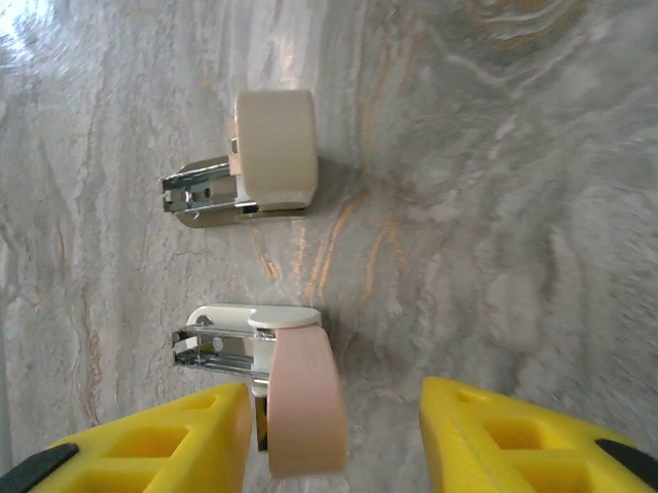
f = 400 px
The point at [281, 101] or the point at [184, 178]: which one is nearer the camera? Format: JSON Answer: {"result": "point at [281, 101]"}
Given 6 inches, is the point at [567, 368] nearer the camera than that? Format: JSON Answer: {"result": true}
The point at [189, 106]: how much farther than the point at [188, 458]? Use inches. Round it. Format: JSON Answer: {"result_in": 4}
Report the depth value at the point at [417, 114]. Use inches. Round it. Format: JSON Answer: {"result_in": 5}
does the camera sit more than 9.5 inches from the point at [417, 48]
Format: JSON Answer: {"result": false}
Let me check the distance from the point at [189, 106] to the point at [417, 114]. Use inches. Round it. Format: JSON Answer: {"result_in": 4}
